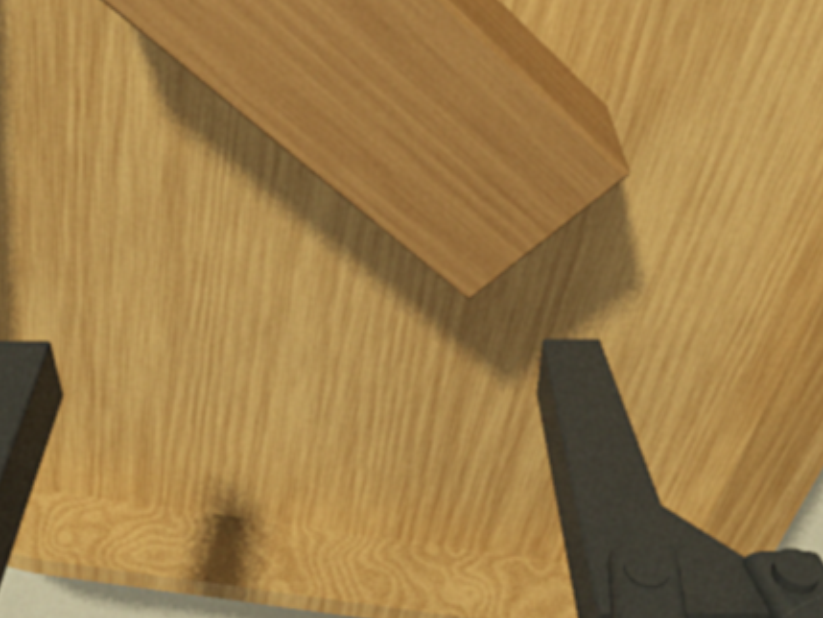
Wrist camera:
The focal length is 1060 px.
Suppose you drive the end effector forward by 90 millimetres. Would you still come up short of the tray located at (x=302, y=325)? (Y/N) N.
Does the spot at pixel (x=434, y=125) sit on the left-hand side of the gripper in this picture? (Y/N) N.
Align with the spot at pixel (x=465, y=225): left or right? Right.
The gripper tips — how far from the block? 45 millimetres.
